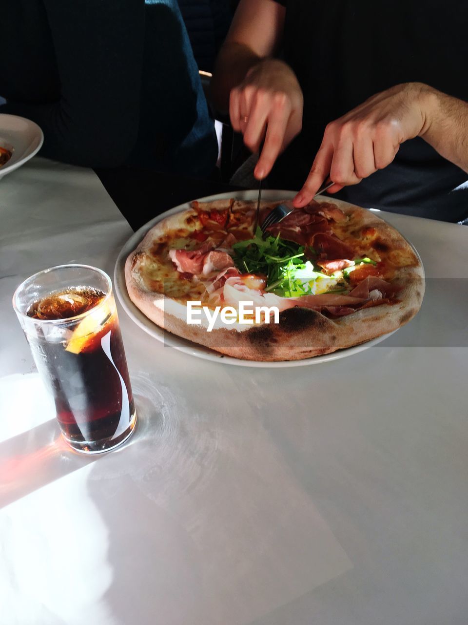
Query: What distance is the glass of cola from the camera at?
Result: Approx. 63.1 centimeters
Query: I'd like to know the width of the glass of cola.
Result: Approx. 6.7 centimeters
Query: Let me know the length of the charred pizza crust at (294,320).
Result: Approx. 26.3 centimeters
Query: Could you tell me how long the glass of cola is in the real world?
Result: Approx. 14.7 centimeters
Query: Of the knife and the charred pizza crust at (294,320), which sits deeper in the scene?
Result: The knife
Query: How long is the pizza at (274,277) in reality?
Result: Approx. 29.5 centimeters
